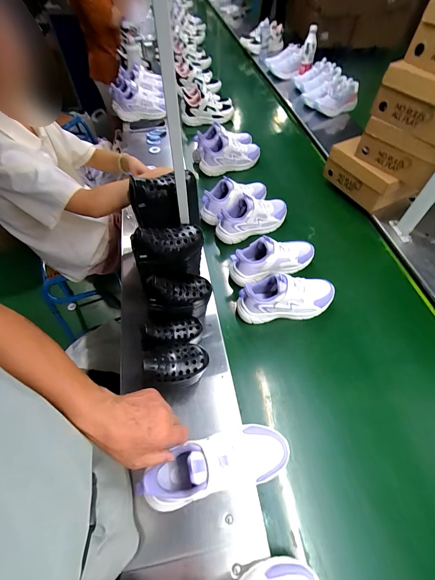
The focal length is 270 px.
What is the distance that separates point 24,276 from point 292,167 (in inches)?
64.30

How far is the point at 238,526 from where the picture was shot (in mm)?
453

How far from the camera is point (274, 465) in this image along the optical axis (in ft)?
1.519

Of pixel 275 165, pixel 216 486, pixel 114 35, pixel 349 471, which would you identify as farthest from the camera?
pixel 114 35

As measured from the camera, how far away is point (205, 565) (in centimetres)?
42.9

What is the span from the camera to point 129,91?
1.199m

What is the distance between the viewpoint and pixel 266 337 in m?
0.680

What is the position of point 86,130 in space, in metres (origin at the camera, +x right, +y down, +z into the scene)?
(-0.909, -1.102, 1.897)

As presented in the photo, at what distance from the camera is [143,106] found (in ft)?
4.019

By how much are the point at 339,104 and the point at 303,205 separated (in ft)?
2.134

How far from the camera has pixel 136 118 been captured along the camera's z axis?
1270 mm

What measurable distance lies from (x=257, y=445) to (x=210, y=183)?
93.0 cm

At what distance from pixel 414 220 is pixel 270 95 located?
48.79 inches

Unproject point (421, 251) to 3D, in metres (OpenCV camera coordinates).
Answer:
(0.593, -0.111, 0.795)

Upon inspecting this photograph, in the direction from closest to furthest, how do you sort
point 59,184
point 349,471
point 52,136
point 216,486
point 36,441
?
point 36,441
point 216,486
point 349,471
point 59,184
point 52,136

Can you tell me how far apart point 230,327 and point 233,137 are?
823 mm

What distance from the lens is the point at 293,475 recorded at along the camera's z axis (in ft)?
1.717

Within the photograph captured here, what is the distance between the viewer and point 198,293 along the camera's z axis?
0.583 m

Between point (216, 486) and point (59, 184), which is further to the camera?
point (59, 184)

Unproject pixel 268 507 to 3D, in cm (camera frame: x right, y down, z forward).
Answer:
(9.1, 38.9, 49.0)

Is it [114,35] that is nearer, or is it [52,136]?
[52,136]

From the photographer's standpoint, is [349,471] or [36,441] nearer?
[36,441]

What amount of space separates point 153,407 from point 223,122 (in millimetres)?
1317
